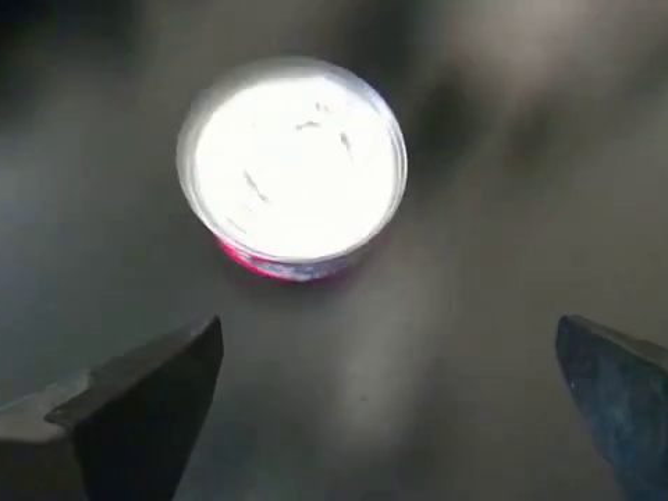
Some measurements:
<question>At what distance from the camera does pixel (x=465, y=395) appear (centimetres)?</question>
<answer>17.9 centimetres</answer>
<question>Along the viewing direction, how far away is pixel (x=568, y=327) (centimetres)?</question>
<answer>10.0 centimetres</answer>
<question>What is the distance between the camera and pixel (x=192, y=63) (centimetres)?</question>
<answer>21.7 centimetres</answer>
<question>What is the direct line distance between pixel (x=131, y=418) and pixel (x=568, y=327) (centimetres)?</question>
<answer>9.0 centimetres</answer>
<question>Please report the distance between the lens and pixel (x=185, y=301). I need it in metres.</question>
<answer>0.183 metres</answer>
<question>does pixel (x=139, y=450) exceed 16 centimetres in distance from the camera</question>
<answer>no</answer>
